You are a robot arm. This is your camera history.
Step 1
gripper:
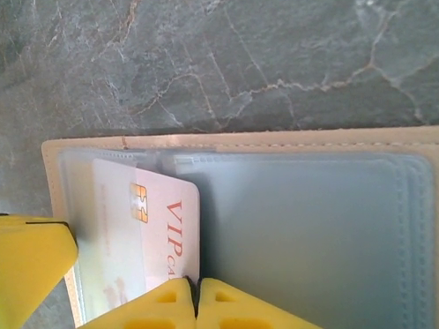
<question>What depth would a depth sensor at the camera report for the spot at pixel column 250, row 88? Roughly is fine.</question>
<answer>The distance from the camera to the spot at pixel column 250, row 88 is 8cm.</answer>
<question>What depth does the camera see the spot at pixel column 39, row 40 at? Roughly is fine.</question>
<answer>The image puts the spot at pixel column 39, row 40 at a depth of 14cm.</answer>
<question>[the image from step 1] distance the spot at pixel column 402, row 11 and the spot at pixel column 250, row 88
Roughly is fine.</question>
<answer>The direct distance between the spot at pixel column 402, row 11 and the spot at pixel column 250, row 88 works out to 3cm.</answer>
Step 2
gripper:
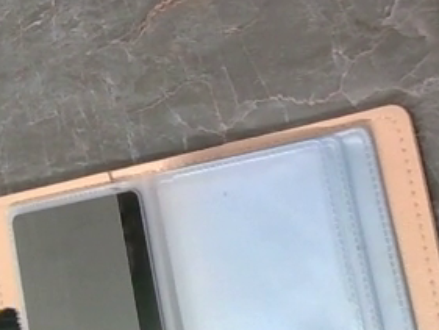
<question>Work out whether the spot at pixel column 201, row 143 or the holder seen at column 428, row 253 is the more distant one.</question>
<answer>Looking at the spot at pixel column 201, row 143 and the holder seen at column 428, row 253, the one further back is the spot at pixel column 201, row 143.</answer>
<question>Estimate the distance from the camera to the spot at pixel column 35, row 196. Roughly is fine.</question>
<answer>From the lens, the spot at pixel column 35, row 196 is about 23cm away.</answer>
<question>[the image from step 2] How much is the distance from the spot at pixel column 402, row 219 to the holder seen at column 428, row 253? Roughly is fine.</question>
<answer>The distance separating the spot at pixel column 402, row 219 and the holder seen at column 428, row 253 is roughly 1cm.</answer>
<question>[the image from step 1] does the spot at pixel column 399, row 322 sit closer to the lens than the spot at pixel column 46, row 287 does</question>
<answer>yes</answer>
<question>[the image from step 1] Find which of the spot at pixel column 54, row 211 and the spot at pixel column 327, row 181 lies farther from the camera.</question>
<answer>For the spot at pixel column 54, row 211 versus the spot at pixel column 327, row 181, the deeper object is the spot at pixel column 54, row 211.</answer>
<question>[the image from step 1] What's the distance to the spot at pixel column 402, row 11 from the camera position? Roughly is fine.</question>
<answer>The spot at pixel column 402, row 11 appears at a camera distance of 6cm.</answer>
